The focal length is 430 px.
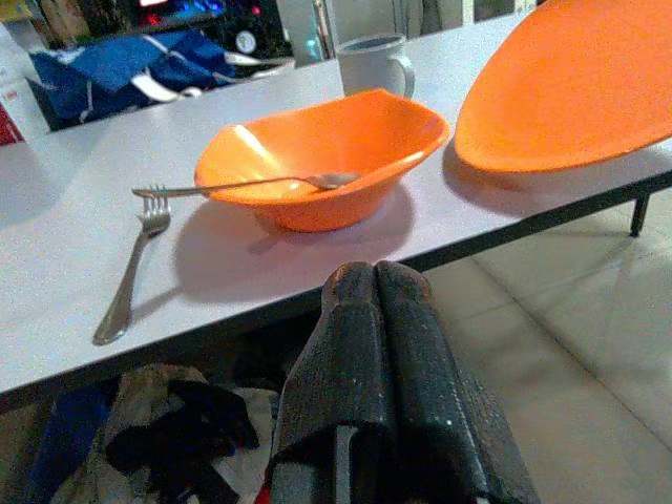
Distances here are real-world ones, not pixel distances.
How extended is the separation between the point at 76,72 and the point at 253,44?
0.41m

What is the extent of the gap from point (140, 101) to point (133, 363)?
77.4 centimetres

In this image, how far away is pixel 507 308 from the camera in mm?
1132

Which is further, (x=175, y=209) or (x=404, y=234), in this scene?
(x=175, y=209)

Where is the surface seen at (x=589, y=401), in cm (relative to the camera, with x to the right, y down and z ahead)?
(51.3, 30.8, 88.0)

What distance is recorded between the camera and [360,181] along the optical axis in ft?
0.81

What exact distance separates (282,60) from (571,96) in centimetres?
74.0

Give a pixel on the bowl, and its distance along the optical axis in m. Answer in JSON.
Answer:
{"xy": [324, 158], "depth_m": 0.372}

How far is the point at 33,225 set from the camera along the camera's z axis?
1.377 ft

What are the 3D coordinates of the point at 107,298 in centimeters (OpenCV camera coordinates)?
(-15.4, 3.2, 28.6)

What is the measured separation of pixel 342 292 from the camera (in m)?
0.08

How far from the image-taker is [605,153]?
26.6 cm

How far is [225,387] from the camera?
2.553ft

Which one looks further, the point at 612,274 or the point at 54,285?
the point at 612,274

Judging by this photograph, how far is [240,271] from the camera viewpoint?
0.29 meters

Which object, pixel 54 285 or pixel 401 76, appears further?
pixel 401 76

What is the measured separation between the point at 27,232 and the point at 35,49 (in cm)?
76.2

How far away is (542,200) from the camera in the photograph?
29.2 cm
